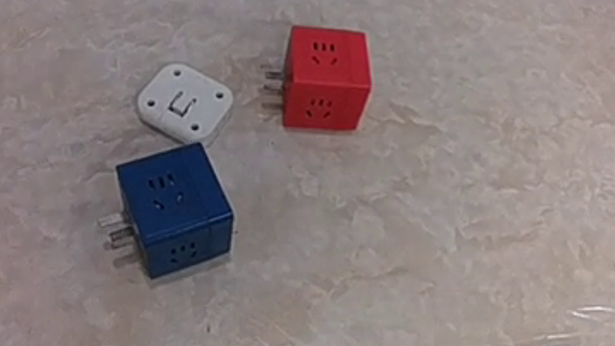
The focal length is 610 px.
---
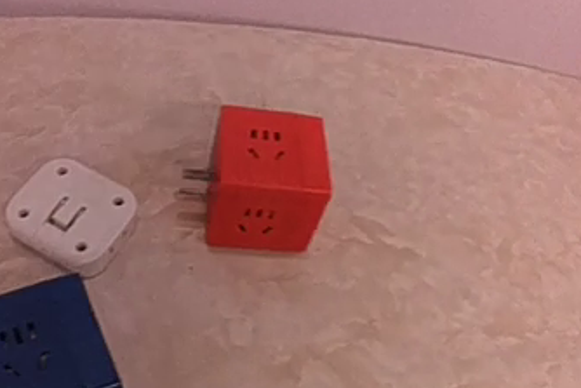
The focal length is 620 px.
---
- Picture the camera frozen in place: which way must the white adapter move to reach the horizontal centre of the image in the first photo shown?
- right
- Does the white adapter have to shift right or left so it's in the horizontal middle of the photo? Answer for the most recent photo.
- right
